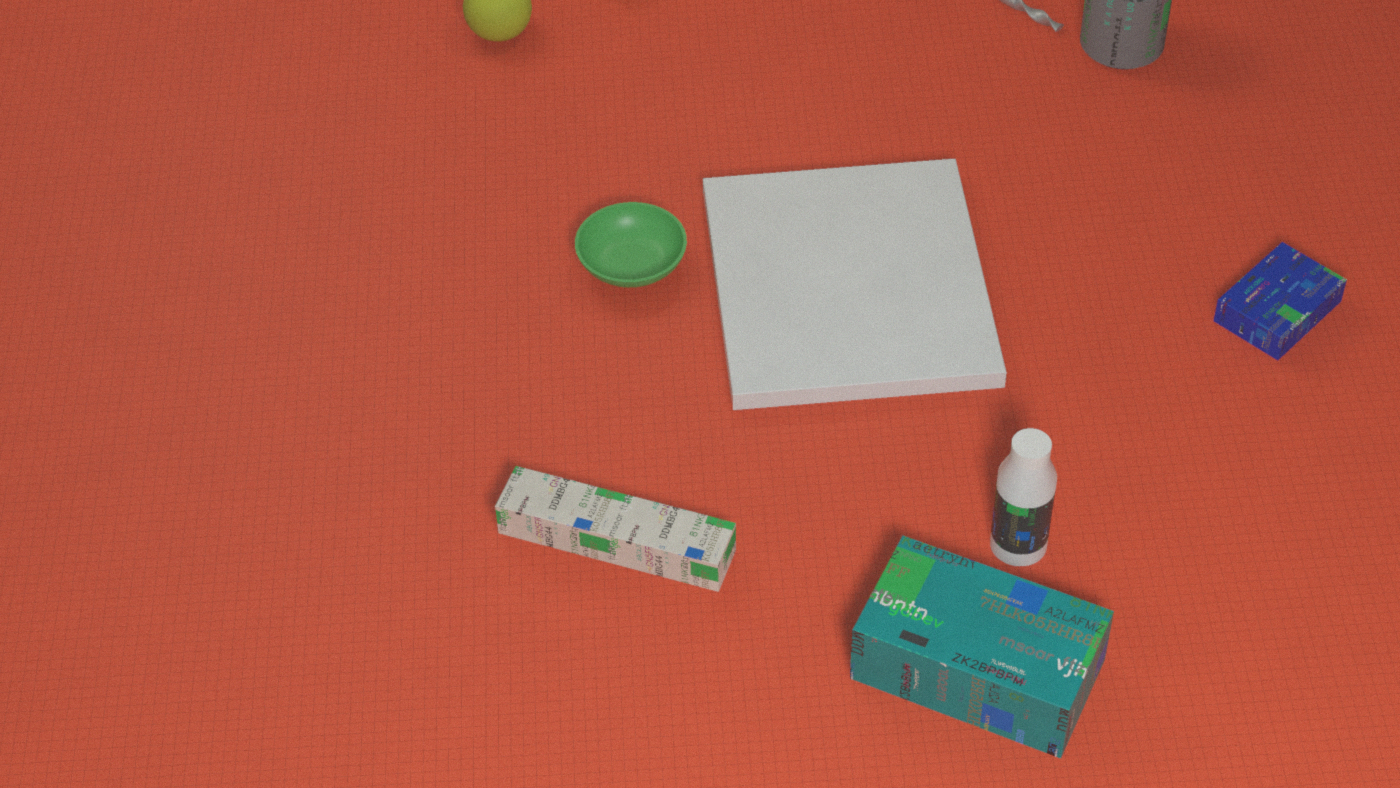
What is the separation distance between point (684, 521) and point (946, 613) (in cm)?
22.7

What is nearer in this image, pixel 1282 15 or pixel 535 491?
pixel 535 491

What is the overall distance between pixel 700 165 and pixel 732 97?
9.6 centimetres

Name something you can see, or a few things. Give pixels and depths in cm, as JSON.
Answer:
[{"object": "bowl", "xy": [630, 244], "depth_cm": 215.8}]

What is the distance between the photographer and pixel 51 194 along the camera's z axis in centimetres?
221.8

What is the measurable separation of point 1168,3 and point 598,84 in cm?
53.5

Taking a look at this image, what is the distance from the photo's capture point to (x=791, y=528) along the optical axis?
1.95m

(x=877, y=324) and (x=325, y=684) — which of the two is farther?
(x=877, y=324)

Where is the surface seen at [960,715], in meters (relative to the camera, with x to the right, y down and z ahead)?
(0.194, 0.240, 1.824)

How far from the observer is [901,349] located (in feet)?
6.72

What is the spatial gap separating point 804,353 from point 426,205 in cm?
39.1

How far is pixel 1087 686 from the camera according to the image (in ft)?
5.95

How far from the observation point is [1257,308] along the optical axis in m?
2.06

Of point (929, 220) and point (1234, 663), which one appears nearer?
point (1234, 663)

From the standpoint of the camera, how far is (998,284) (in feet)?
6.97

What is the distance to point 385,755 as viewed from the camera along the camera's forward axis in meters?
1.82

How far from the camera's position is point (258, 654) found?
6.168 feet

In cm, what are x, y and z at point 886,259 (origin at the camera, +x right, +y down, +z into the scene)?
(16.2, -11.6, 211.8)
